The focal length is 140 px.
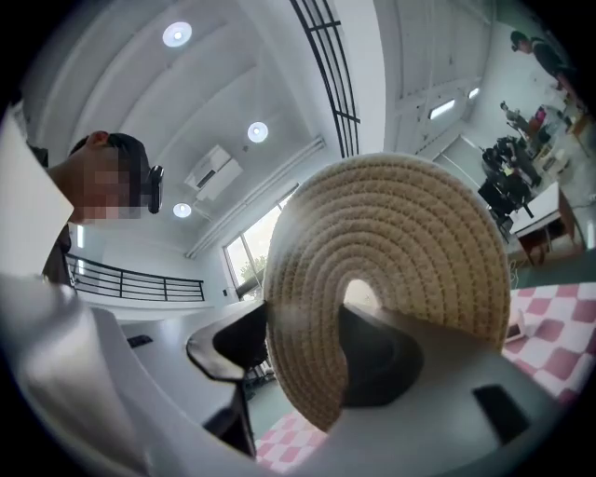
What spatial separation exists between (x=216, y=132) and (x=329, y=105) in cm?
314.2

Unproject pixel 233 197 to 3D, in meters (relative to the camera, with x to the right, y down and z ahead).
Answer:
(-2.610, -1.439, 4.857)

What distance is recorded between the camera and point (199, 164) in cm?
299.5

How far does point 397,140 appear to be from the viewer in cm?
209.7

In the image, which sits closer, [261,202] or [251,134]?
[251,134]

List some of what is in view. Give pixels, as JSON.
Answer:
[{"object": "lid", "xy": [401, 270]}]

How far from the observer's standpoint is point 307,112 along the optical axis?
297.6 cm

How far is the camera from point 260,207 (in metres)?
4.370

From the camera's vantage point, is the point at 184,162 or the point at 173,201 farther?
the point at 173,201

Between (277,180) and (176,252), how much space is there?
4478 millimetres

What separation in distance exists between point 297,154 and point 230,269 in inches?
166.93

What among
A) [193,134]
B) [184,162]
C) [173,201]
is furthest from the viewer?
[173,201]

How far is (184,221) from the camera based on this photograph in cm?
427.9

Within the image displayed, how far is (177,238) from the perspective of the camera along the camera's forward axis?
4224 mm

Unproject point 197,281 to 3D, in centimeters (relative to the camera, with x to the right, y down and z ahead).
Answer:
(-368.5, 162.8, 413.5)

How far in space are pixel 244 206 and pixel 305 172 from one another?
7.198 ft

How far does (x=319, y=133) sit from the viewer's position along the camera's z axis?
3.644 meters

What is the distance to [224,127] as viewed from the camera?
312.5 centimetres
